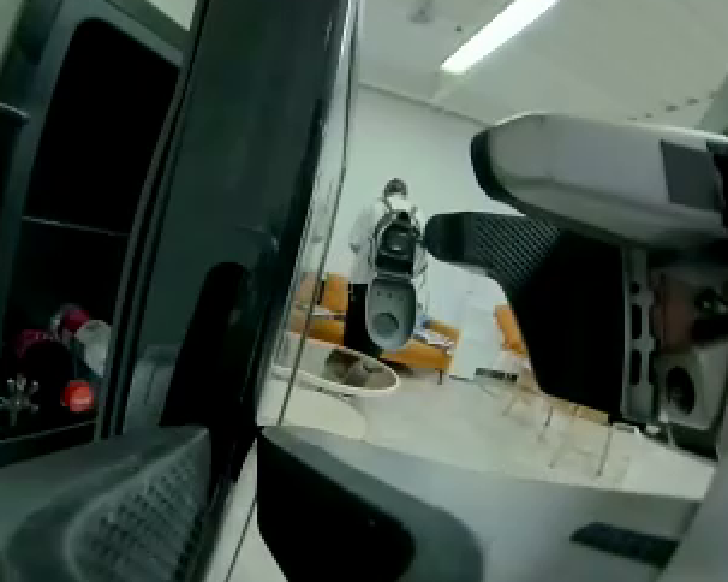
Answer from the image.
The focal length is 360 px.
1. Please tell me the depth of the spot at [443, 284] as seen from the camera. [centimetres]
387.1 cm
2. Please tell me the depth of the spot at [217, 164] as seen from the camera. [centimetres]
9.5 cm
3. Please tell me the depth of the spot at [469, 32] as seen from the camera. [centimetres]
263.4 cm
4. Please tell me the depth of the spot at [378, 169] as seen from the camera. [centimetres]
370.2 cm
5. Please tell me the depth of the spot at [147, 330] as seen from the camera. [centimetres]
9.8 cm
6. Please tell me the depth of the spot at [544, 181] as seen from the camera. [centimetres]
10.4 cm
